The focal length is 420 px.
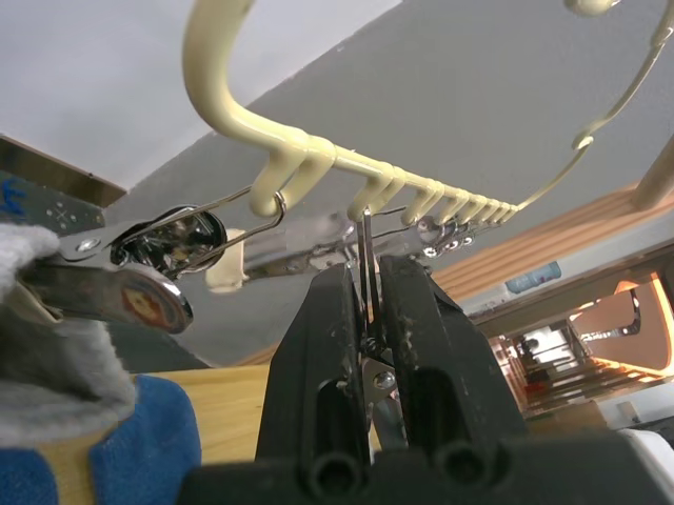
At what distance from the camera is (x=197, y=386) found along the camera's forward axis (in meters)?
0.352

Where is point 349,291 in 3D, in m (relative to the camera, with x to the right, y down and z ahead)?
(0.003, 0.009, 0.087)

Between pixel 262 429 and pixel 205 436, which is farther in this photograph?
pixel 205 436

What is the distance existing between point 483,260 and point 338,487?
49.1cm

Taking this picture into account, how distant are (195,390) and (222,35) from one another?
32.5 centimetres

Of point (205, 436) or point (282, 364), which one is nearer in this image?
point (282, 364)

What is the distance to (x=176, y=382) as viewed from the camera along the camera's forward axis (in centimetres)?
33.5

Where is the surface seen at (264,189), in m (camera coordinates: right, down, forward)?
(-0.017, -0.015, 0.101)

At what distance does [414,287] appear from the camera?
81mm

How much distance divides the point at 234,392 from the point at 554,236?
0.394 metres

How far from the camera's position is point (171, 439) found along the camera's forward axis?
11.96 inches

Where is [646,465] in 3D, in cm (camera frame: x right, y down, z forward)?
(3.5, 2.4, 4.7)

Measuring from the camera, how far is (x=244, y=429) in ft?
1.249

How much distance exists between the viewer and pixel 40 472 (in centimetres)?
21.7

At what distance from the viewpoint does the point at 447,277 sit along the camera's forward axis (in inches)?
20.60

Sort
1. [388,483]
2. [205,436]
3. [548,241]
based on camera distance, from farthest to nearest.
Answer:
[548,241]
[205,436]
[388,483]

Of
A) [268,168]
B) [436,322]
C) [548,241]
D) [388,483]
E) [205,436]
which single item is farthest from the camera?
[548,241]

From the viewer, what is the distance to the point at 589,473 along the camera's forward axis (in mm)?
46

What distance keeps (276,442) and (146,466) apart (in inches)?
10.75

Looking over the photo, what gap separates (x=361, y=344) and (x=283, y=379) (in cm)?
2.7

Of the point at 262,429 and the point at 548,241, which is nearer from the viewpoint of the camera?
the point at 262,429

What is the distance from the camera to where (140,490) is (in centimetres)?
26.8

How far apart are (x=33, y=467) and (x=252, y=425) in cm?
20.1
